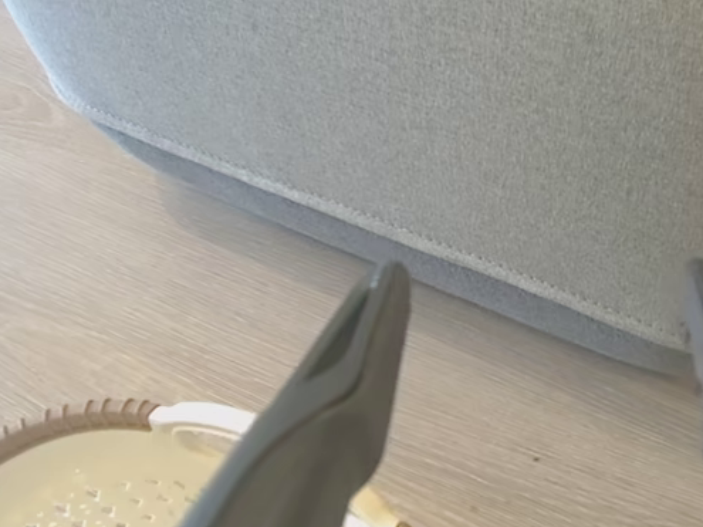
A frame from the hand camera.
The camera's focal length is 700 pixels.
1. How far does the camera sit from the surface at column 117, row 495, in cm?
roughly 36.0 centimeters
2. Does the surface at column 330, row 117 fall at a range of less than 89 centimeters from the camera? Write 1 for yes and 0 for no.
1
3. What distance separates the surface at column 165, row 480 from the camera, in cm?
roughly 35.1 centimeters
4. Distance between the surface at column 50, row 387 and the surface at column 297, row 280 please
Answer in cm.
roughly 16.8 centimeters
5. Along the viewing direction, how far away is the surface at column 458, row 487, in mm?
roughly 440 millimeters
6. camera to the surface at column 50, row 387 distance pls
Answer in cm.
roughly 53.9 centimeters
